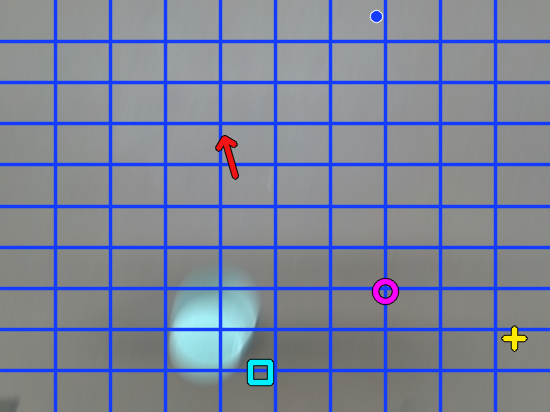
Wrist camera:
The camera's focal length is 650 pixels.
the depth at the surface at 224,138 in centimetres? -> 55.9
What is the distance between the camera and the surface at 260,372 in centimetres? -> 57.9
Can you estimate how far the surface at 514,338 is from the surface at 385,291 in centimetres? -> 12.4
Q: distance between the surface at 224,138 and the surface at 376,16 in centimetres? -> 16.8
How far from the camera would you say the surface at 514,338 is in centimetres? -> 57.9
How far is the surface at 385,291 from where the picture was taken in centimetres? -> 57.3
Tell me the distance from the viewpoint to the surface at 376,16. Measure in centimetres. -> 55.2
